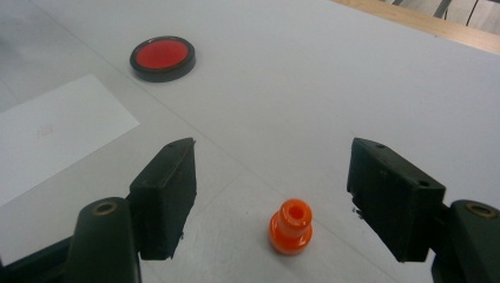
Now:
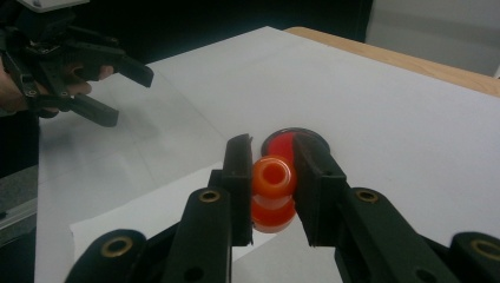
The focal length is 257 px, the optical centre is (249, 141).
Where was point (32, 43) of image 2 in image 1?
out of view
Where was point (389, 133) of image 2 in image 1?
[253, 37]
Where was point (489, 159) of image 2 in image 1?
[323, 50]
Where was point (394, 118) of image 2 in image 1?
[260, 24]
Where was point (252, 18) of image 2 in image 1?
out of view
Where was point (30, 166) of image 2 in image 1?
out of view
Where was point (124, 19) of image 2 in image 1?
out of view
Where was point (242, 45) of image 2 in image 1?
out of view
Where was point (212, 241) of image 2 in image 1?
on the gripper
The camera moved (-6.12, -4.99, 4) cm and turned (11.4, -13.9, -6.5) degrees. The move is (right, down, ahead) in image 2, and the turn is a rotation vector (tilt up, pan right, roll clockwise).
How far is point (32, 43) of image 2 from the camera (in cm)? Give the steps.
In image 1: out of view, so can't triangulate
Estimated depth ≈ 23.6 cm
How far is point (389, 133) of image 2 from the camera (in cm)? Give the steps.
In image 1: (253, 37)
Lens distortion: small
Without the rotation = (253, 37) rotated by (-11.4, 13.9, 6.5) degrees = (324, 95)
Shift in x = 324 - 389 = -65 px
Pixels from centre = 324 - 249 = 75 px
Depth = (focal length * move right - pixels from centre * move ahead) / shift = (257 * (-6.12) - 75 * 4) / (-65) = (-1572.84 - 300) / (-65) = -1872.84 / (-65) = 28.8 cm
